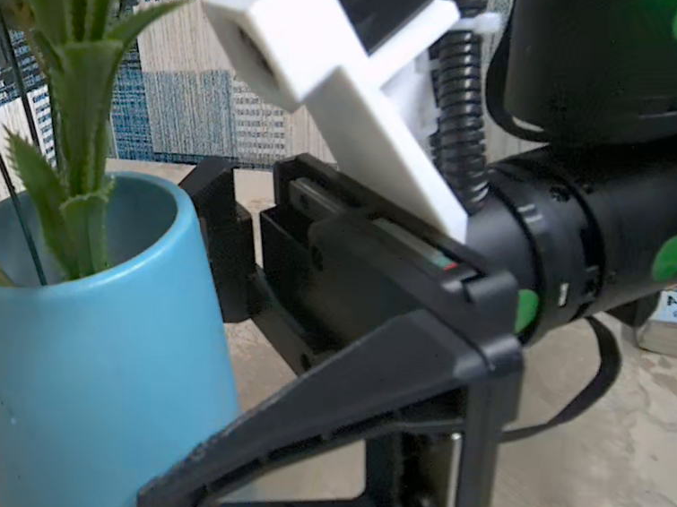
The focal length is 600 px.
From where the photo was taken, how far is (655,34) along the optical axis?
200 millimetres

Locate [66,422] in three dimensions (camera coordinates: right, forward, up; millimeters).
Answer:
(-65, 137, -39)

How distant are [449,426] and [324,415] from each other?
2.7 centimetres

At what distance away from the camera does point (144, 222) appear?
180 mm

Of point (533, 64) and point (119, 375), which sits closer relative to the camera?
point (119, 375)

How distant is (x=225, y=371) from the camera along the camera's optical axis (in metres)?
0.176

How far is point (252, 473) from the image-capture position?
0.477 feet

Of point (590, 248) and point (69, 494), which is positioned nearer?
point (69, 494)

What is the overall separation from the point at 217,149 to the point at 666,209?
64.3cm

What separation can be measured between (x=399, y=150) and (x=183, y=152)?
0.705m

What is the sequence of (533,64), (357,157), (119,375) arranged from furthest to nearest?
1. (533,64)
2. (357,157)
3. (119,375)

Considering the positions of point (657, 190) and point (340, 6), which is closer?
point (340, 6)

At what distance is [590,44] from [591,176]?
0.039 m

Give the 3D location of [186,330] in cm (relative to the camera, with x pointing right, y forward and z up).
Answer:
(-3.9, 15.2, -1.9)

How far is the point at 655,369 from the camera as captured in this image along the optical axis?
46.1 cm

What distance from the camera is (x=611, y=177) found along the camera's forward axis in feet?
0.740

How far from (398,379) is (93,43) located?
9.6 cm

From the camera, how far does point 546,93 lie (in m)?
0.214

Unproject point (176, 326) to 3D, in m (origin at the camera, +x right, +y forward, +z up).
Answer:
(-0.040, 0.148, -0.017)

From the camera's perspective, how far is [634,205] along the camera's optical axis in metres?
0.225

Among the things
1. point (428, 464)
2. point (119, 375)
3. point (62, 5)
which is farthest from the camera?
point (428, 464)

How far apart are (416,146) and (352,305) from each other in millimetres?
48

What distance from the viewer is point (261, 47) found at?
145 millimetres
